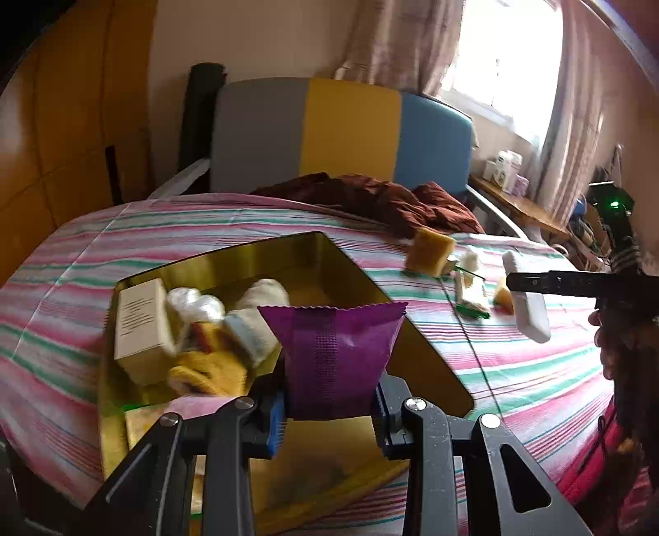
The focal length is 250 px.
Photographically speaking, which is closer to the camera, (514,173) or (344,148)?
(344,148)

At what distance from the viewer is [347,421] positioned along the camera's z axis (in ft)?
0.655

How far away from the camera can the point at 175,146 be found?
1.025 meters

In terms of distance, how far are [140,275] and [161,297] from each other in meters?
0.053

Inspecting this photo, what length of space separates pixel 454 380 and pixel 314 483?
140 mm

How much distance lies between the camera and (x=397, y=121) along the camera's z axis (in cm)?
83.4

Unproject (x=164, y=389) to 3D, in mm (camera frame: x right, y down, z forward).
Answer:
(-156, 96, 190)

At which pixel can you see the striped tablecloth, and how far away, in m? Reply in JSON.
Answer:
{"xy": [515, 371], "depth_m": 0.248}

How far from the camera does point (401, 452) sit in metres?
0.063

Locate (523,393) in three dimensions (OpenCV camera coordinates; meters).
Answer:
(0.237, 0.128, 0.221)

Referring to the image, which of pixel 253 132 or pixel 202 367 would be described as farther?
pixel 253 132

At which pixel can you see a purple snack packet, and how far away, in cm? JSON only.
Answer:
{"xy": [336, 355], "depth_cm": 8.1}

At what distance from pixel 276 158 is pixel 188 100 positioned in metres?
0.554

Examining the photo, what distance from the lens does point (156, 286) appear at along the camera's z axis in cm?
22.2

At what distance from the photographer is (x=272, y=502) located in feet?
0.452

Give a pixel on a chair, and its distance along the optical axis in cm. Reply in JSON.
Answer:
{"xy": [350, 128], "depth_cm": 84.2}

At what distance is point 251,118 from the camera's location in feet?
2.625

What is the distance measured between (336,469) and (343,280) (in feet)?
0.688

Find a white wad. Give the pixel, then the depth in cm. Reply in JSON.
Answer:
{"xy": [470, 260], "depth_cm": 36.4}

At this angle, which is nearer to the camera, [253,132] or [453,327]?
[453,327]

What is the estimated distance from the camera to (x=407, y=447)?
63 mm

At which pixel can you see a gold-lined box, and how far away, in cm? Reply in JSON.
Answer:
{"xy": [351, 267], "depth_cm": 28.6}

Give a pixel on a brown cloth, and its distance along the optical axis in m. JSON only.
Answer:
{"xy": [379, 198], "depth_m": 0.447}
